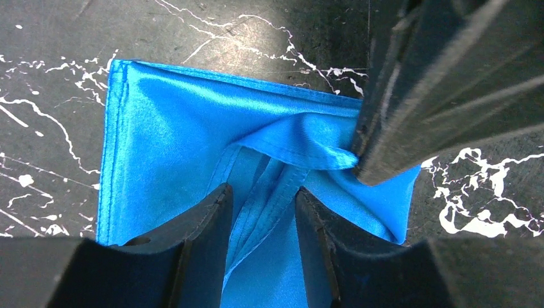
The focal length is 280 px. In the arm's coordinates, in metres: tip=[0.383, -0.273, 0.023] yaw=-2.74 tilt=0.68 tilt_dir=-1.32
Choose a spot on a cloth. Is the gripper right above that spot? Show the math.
Cloth: pixel (206, 128)
Spot straight below the gripper: (262, 189)
Error right in the picture: about -0.028 m
Error up in the picture: about 0.033 m
Picture right, in the arm's axes = (cos(yaw), sin(yaw)) = (cos(-2.74), sin(-2.74)) = (-0.920, -0.391)
Picture up, in the arm's axes = (-sin(yaw), cos(yaw)) = (0.391, -0.920)
Move = error right * picture right + error up * picture up = -0.028 * (-0.920, -0.391) + 0.033 * (0.391, -0.920) = (0.039, -0.019) m
Goal = tip + move = (0.383, -0.273) + (0.039, -0.019) = (0.422, -0.292) m
Length of the move = sqrt(0.039^2 + (-0.019)^2) = 0.043 m
Lined up (within 0.02 m)? 0.043 >= 0.02, so no
